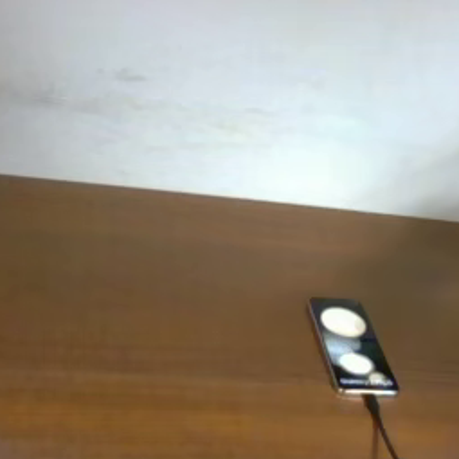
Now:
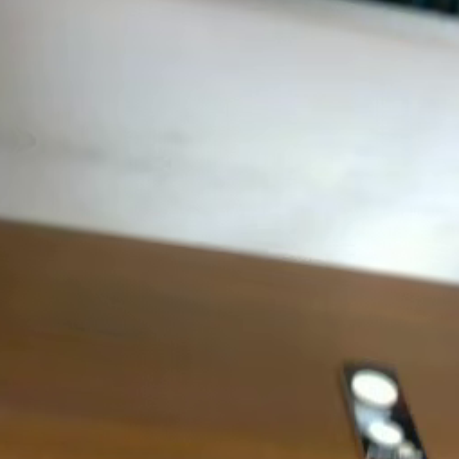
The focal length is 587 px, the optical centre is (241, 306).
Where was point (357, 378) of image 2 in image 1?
[325, 314]
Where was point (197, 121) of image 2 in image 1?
[148, 59]
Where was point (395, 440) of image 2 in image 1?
[366, 368]
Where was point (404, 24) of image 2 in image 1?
out of view
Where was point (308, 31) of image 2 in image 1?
out of view
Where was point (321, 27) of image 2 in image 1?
out of view
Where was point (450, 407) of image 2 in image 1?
[416, 335]
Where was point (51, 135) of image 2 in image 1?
out of view
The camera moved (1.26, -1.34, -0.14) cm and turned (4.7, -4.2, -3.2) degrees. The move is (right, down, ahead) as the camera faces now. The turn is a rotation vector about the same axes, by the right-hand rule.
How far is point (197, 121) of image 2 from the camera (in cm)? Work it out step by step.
In image 1: (148, 59)
Lens distortion: small
Corrected for the turn = (148, 59) rotated by (-4.7, 4.2, 3.2) degrees = (206, 112)
Disparity in x = 206 - 197 = 9 px, too small to triangulate
Estimated depth ~ 84.0 cm
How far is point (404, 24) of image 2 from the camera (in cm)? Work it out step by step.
In image 1: out of view, so can't triangulate
Estimated depth ~ 77.6 cm
